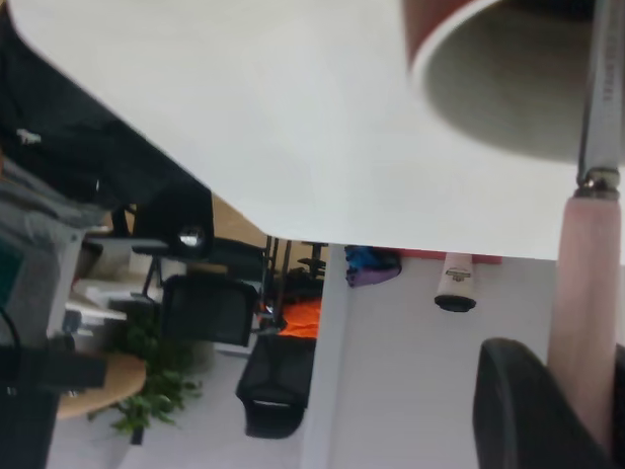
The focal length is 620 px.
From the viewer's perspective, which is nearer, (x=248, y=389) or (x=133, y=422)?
(x=248, y=389)

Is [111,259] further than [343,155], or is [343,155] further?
[111,259]

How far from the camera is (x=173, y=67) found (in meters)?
0.320

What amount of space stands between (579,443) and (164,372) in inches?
200.59

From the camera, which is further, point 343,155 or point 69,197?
point 69,197

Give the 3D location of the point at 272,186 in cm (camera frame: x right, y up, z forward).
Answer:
(-3.1, 3.7, 48.1)

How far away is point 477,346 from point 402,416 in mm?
218

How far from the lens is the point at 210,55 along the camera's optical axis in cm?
30.6

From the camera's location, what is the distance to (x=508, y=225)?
0.505m

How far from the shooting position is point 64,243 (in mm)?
1212

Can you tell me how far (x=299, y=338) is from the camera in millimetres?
3451

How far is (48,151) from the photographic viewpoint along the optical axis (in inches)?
42.12

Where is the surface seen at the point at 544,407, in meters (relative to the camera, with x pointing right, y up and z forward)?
(0.036, -0.027, 0.096)

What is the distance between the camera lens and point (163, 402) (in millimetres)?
4963

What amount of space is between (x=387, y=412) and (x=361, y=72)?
112.7 cm

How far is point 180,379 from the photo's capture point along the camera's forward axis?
4954 millimetres

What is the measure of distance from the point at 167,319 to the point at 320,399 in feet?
5.446
